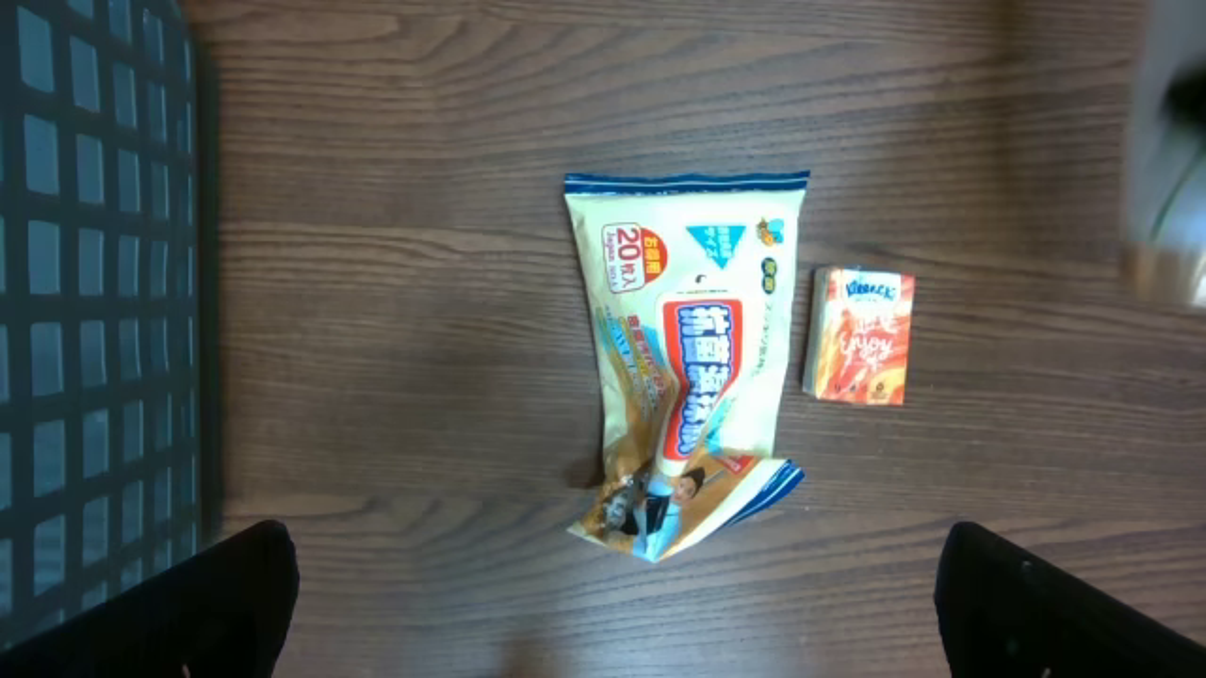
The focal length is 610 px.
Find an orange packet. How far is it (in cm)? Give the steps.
Location: (856, 366)
Endpoints: (852, 401), (865, 272)
Apparent size = √((865 − 852)² + (401 − 272)²) = 130 px
Actual size ≈ 7.2 cm
Depth = focal length × actual size ÷ apparent size = 610 × 7.2 ÷ 130 = 33.8 cm
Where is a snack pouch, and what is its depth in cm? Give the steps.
Location: (684, 238)
Endpoints: (686, 176), (692, 543)
Apparent size = √((692 − 686)² + (543 − 176)²) = 367 px
Actual size ≈ 20.0 cm
Depth = focal length × actual size ÷ apparent size = 610 × 20.0 ÷ 367 = 33.2 cm
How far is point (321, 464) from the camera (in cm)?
36.4
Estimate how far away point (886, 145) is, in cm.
36.3
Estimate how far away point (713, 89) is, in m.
0.359
